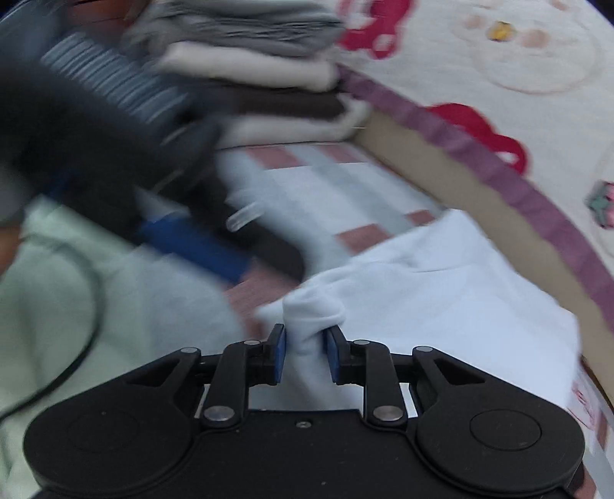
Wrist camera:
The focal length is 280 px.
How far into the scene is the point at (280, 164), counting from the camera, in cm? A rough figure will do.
Approximately 39 centimeters.
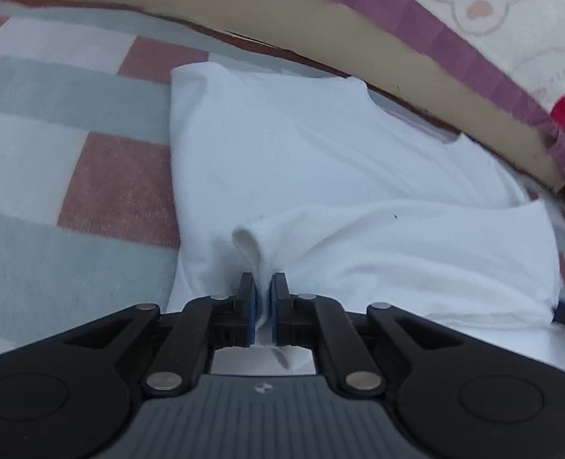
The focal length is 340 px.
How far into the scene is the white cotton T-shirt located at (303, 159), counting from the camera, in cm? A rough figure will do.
Approximately 23 centimeters.
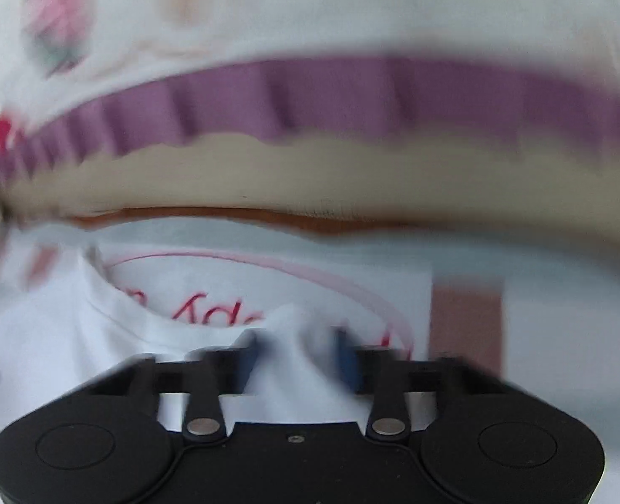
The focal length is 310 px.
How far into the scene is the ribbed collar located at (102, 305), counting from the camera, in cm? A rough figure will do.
Approximately 20 centimeters.
